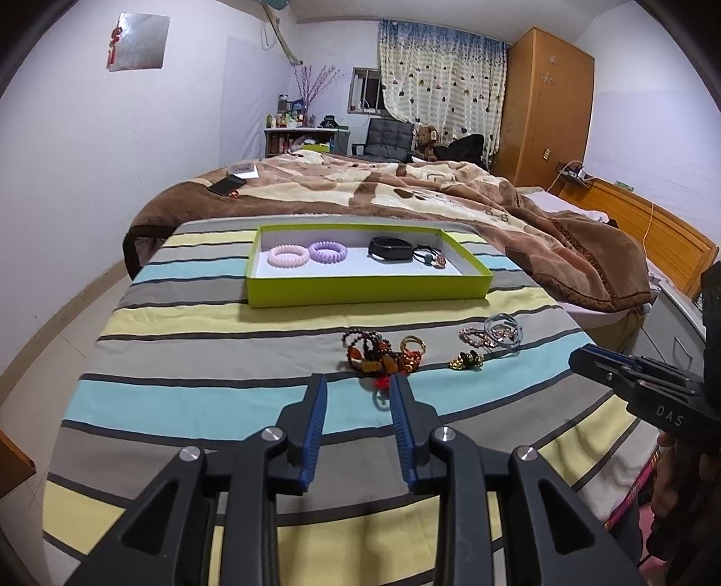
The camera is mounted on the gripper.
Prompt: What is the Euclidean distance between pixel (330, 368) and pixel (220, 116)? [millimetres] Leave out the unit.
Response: 2192

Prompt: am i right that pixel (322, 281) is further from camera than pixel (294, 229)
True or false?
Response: false

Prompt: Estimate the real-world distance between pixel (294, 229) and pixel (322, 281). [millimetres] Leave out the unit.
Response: 152

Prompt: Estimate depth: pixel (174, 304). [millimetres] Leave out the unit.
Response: 247

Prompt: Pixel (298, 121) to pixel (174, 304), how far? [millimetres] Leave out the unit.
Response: 2750

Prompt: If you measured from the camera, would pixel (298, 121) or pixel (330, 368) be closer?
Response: pixel (330, 368)

